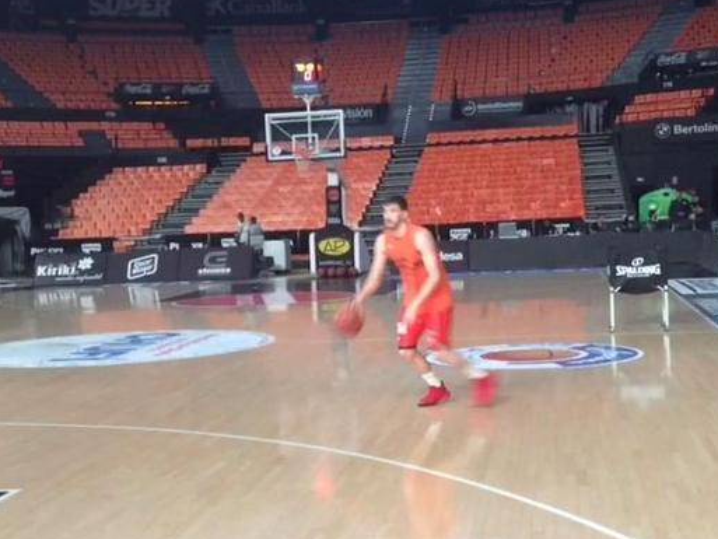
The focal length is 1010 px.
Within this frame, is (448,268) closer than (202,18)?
Yes

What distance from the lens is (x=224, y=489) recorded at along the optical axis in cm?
548

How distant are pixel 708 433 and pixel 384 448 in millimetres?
2054

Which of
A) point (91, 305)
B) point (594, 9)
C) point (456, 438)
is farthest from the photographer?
point (594, 9)

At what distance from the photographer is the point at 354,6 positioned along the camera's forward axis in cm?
3969

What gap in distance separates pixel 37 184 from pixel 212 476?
85.3 feet

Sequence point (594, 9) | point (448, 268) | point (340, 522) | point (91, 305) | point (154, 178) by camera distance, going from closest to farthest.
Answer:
point (340, 522) < point (91, 305) < point (448, 268) < point (154, 178) < point (594, 9)

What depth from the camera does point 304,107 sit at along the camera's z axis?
35.1 m

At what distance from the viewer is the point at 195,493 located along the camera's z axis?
542 cm

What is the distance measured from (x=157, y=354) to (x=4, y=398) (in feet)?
8.56

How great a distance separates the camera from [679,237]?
22859 millimetres

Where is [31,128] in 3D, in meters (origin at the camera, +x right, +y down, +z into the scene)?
(-10.33, -4.46, 31.88)

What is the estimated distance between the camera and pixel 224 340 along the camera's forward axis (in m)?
12.4

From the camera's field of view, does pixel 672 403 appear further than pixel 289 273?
No

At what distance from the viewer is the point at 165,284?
2404 centimetres

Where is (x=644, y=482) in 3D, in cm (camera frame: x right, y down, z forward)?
(149, 111, 528)

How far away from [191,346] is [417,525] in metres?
7.60

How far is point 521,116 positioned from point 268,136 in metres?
9.26

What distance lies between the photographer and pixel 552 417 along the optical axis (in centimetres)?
705

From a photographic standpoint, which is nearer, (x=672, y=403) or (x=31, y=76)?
(x=672, y=403)

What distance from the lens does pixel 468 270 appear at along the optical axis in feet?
80.2

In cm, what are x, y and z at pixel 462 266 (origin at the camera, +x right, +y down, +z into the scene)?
(250, -7, 2456)

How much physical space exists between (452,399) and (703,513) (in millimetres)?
3343
